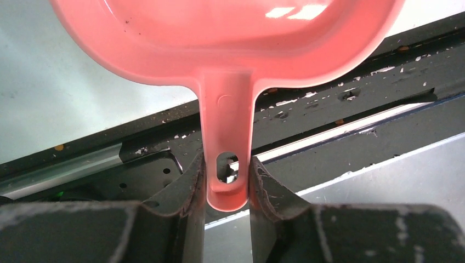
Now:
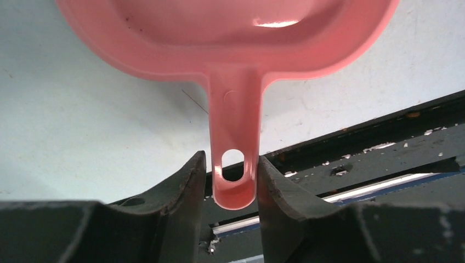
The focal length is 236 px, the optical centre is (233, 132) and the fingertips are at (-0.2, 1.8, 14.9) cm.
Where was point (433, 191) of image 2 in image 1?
[418, 123]
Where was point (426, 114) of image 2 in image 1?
[413, 49]
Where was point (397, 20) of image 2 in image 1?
out of view
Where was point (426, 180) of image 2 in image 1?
[413, 111]
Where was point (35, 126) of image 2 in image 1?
out of view
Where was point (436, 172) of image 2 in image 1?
[420, 103]
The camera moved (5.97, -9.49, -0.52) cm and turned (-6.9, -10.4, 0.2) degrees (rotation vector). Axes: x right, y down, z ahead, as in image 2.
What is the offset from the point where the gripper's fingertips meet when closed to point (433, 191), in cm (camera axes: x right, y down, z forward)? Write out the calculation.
Match in image 1: (418, 123)
Lens distortion: small
With the camera's turn undone = (418, 123) rotated by (6.9, 10.4, -0.2) degrees = (503, 89)
Disparity in y = 89 - 191 = -102 px
Pixels from centre = 89 - 132 = -43 px
Depth = (focal length * move down - pixels from centre * move ahead) / disparity = (236 * (-9.49) - (-43) * (-0.52)) / (-102) = (-2239.64 - 22.36) / (-102) = -2262 / (-102) = 22.2 cm
Right of the camera ≈ 19.0 cm
Down from the camera ≈ 5.6 cm
From the fingertips = (right, down, depth) - fingertips = (19.0, 5.6, 22.2) - (-0.2, 1.8, 14.9) = (19.2, 3.8, 7.3) cm
If I closed now, would that point be between the fingertips? no
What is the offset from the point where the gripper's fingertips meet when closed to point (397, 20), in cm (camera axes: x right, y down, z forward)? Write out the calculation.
Match in image 1: out of view, so can't triangulate
Depth by eye ≈ 13.1 cm
Right of the camera = (x - centre x) * depth / focal length = (397 - 233) * 13.1 / 236 = 9.1 cm
Down from the camera = (y - centre y) * depth / focal length = (20 - 132) * 13.1 / 236 = -6.2 cm
From the fingertips = (right, down, depth) - fingertips = (9.1, -6.2, 13.1) - (-0.2, 1.8, 14.9) = (9.3, -8.0, -1.8) cm
If I closed now, would that point be between the fingertips? no
